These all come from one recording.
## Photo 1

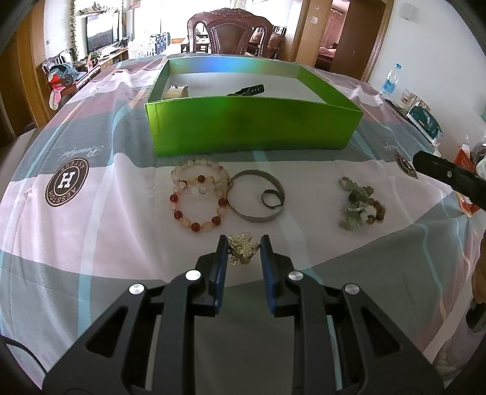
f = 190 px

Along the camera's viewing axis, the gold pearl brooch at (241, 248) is 118mm out.
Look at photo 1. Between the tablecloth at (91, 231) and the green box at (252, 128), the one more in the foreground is the tablecloth.
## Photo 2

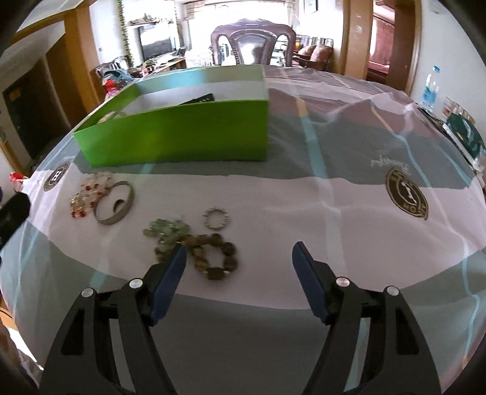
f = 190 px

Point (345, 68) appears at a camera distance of 1465mm.
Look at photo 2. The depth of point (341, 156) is 210mm.
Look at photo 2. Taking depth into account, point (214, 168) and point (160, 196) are 67mm apart.
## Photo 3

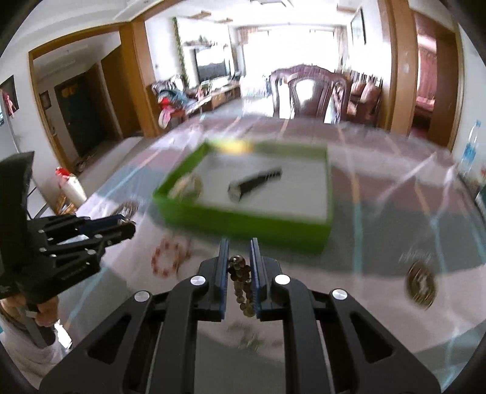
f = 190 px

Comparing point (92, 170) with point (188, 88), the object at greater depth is point (188, 88).
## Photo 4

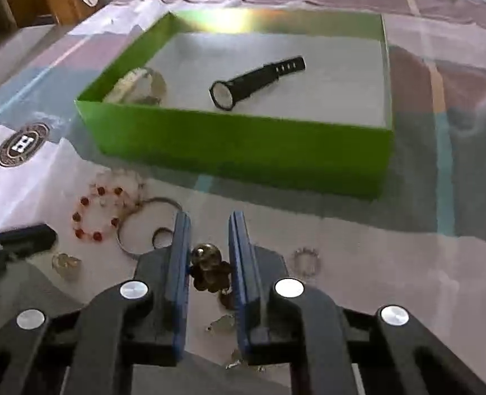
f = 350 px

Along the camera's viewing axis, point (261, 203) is 283mm out.
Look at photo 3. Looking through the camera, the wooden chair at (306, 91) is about 844mm away.
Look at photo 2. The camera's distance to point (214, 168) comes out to 208mm.
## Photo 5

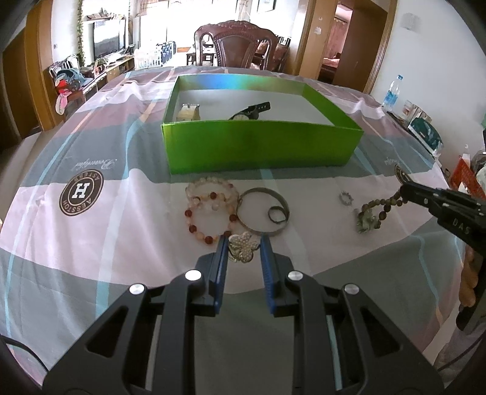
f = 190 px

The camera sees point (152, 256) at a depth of 154mm.
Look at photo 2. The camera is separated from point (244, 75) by 300mm.
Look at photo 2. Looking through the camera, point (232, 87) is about 311mm away.
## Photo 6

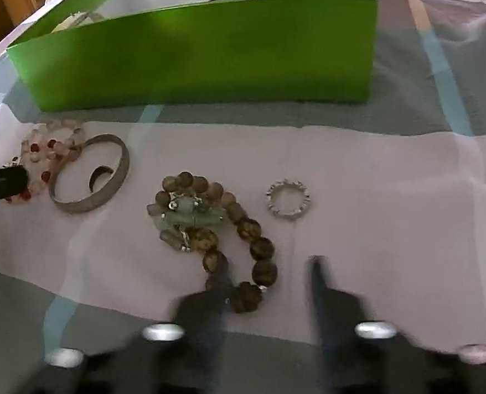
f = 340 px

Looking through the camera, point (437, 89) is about 203mm away.
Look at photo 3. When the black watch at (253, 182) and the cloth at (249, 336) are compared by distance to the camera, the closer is the cloth.
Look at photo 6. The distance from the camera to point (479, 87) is 200mm.
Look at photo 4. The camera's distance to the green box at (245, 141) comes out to 259mm.
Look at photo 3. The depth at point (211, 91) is 3621mm.
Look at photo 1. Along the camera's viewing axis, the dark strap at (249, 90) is 303mm out.
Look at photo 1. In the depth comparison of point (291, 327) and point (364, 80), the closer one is point (291, 327).
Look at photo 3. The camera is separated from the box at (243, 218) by 243mm.
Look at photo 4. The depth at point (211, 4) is 579mm.
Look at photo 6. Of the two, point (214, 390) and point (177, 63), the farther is point (177, 63).
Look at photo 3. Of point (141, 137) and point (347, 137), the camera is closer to point (347, 137).
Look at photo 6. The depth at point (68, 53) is 206mm.
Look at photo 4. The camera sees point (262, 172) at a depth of 282mm.
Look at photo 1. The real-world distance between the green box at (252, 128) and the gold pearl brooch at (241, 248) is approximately 135mm.
